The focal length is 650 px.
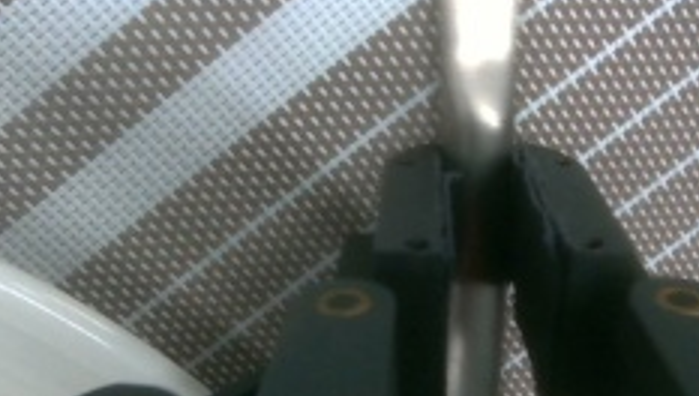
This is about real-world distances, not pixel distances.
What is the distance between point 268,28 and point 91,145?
0.110 feet

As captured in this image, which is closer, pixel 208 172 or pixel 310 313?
pixel 310 313

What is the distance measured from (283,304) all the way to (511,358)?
0.039 meters

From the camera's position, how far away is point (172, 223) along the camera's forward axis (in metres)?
0.111

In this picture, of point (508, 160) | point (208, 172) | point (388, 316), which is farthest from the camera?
point (208, 172)

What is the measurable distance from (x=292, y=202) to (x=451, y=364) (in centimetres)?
3.6

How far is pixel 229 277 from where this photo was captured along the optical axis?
0.114m

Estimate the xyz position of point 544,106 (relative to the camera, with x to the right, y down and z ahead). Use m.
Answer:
(0.033, -0.016, 0.108)

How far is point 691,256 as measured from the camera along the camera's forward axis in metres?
0.120

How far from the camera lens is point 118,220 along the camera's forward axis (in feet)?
0.364

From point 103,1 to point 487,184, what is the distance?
0.062 m

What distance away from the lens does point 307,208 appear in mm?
110

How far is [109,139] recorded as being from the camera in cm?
10.6

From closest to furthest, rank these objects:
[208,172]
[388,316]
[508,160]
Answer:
1. [388,316]
2. [508,160]
3. [208,172]

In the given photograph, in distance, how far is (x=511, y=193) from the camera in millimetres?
88

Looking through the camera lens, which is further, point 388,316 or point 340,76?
point 340,76

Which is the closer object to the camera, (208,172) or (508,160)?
(508,160)

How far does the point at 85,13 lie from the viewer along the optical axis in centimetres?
9.9

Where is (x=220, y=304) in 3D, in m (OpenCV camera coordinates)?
(-0.021, 0.018, 0.115)

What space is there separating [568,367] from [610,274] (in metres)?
0.012

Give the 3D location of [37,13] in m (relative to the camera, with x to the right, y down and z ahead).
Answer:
(-0.045, -0.027, 0.098)

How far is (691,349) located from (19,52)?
97 mm

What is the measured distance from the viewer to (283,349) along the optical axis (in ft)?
0.209
